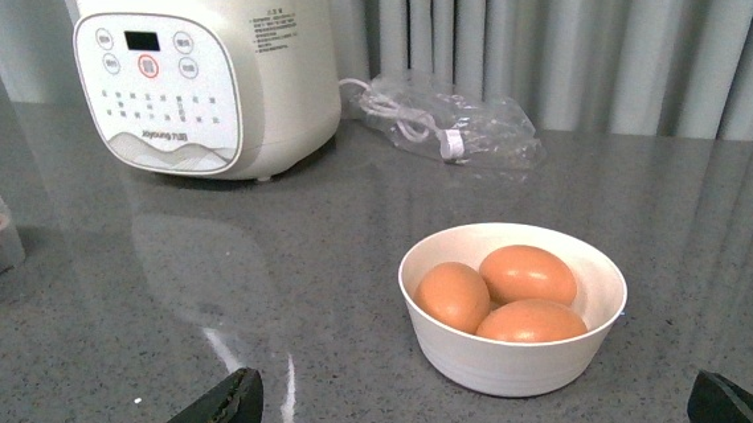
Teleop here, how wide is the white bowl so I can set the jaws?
103 mm.
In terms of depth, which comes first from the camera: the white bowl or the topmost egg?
The white bowl.
